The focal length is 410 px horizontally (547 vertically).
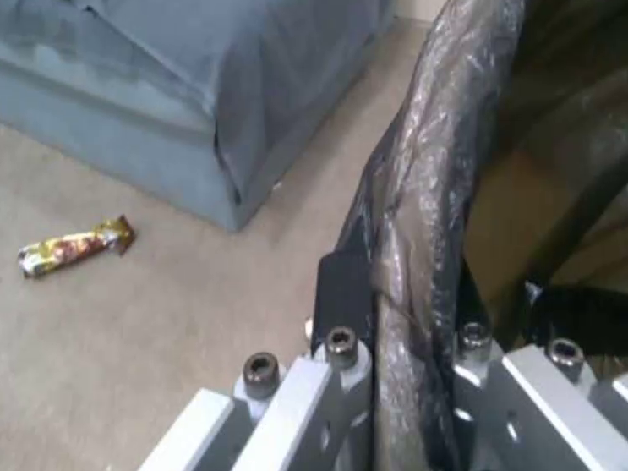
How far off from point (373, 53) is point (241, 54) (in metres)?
0.603

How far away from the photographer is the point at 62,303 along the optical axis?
2.427ft

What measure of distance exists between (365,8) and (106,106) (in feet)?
1.791

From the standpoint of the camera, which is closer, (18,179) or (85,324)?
(85,324)

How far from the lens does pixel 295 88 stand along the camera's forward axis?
2.480ft

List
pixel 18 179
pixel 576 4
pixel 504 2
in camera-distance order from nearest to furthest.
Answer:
pixel 504 2
pixel 576 4
pixel 18 179

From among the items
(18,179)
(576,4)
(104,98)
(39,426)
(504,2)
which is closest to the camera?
(504,2)

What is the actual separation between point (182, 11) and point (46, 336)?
1.456 feet

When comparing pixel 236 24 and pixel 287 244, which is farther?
pixel 287 244

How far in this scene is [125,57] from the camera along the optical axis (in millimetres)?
669

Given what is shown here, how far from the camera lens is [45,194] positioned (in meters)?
0.932

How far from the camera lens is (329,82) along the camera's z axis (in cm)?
87.6

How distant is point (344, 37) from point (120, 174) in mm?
523

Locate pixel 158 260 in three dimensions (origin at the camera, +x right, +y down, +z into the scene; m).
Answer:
(-0.279, 0.035, 0.780)

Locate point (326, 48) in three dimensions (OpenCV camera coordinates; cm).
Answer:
(2.7, -27.3, 81.3)

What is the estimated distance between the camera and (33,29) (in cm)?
77.2

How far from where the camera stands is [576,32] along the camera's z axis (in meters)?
0.157

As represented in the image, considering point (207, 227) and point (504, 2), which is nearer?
point (504, 2)

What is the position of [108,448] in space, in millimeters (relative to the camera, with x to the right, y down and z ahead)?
(-275, 215, 584)

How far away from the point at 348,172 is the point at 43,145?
74.5cm

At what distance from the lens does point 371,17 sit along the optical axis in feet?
3.071

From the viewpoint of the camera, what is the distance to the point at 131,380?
0.636m

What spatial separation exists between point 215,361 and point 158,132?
1.041ft
